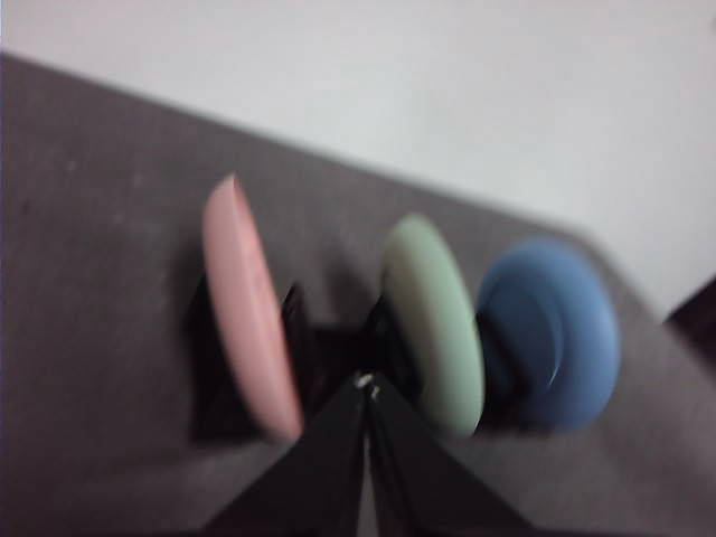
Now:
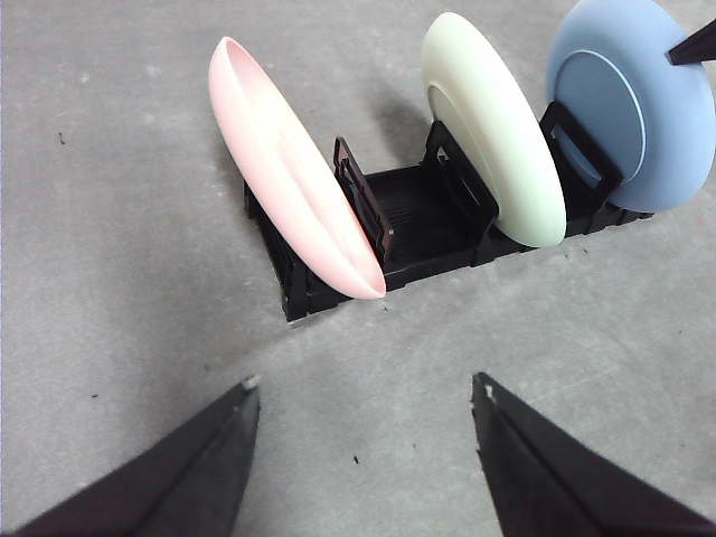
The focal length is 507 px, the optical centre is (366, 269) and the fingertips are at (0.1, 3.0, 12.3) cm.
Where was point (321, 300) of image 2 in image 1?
[234, 427]
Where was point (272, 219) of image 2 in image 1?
[224, 330]
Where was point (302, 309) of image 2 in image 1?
[212, 431]
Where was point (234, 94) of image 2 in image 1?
[230, 222]
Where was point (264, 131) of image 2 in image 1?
[244, 258]
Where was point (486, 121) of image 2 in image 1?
[431, 306]
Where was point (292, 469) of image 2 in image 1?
out of view
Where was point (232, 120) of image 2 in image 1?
[220, 241]
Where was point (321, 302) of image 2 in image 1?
[233, 429]
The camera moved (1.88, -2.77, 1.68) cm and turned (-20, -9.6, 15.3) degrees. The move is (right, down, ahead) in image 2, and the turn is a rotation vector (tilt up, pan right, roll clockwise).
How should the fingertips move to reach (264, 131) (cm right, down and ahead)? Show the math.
In image 1: (244, 258)
Lens distortion: small
Corrected for the turn = (244, 258) rotated by (20, 9.6, -15.3) degrees = (304, 100)
Shift in x = 304 - 264 = 40 px
Pixels from centre = 304 - 366 = -62 px
Depth = (focal length × move right - pixels from centre × move ahead) / shift = (507 × 1.88 - (-62) × 1.68) / 40 = (953.16 - (-104.16)) / 40 = 1057.32 / 40 = 26.4 cm
Right of the camera = (x - centre x) × depth / focal length = (264 - 366) × 26.4 / 507 = -5.3 cm
Down from the camera = (y - centre y) × depth / focal length = (131 - 269) × 26.4 / 507 = -7.2 cm
Offset = (right, down, depth) - fingertips = (-5.3, -7.2, 26.4) - (0.1, 3.0, 12.3) = (-5.4, -10.2, 14.1) cm
Between the fingers? no
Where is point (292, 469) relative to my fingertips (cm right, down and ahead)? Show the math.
In image 1: out of view, so can't triangulate
Depth ≈ 33.9 cm
Right of the camera = (x - centre x) × depth / focal length = (292 - 366) × 33.9 / 507 = -4.9 cm
Down from the camera = (y - centre y) × depth / focal length = (469 - 269) × 33.9 / 507 = 13.4 cm
Offset = (right, down, depth) - fingertips = (-4.9, 13.4, 33.9) - (0.1, 3.0, 12.3) = (-5.0, 10.4, 21.6) cm
Between the fingers? no
